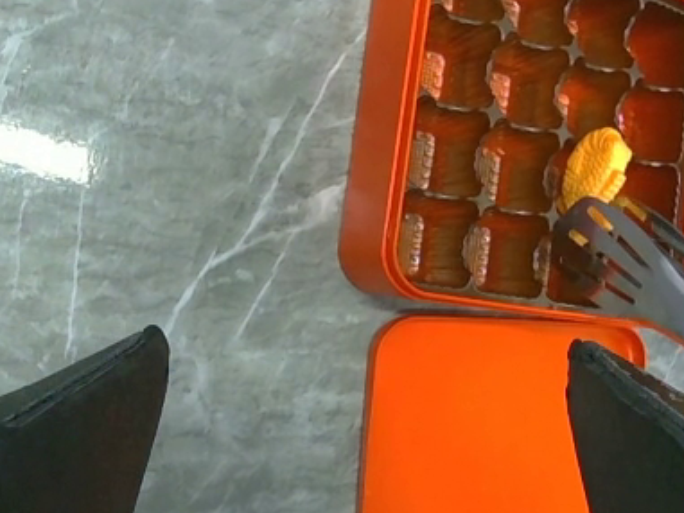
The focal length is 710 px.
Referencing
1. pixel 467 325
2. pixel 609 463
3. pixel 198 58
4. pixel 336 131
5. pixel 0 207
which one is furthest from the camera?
pixel 467 325

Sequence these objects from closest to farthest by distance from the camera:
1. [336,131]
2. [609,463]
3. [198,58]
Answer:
[609,463] → [198,58] → [336,131]

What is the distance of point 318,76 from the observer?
352 millimetres

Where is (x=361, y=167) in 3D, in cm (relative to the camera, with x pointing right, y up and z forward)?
(1.0, 4.3, 34.2)

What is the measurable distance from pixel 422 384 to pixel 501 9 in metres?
0.196

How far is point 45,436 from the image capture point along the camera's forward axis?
0.101 m

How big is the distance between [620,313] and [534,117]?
4.38 inches

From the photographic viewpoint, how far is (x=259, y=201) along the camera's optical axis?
341 mm

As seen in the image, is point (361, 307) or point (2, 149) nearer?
point (2, 149)

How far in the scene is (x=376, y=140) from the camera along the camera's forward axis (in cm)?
33.2

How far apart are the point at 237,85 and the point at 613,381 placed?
261 millimetres

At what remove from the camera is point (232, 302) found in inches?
13.21

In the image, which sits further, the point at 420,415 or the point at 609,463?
the point at 420,415

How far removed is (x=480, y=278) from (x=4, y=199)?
0.215m

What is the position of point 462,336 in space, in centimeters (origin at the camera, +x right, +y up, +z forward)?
(6.6, -4.4, 38.1)

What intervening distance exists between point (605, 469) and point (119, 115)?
26.4 cm

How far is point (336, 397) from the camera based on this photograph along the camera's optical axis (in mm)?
355

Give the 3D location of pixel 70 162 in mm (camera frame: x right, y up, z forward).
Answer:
(-116, 40, 309)

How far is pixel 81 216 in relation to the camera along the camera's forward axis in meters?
0.311

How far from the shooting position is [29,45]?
0.304 m

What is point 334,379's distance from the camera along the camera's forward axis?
1.165ft

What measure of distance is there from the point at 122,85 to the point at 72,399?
23.7 cm

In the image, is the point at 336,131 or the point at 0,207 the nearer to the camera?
the point at 0,207
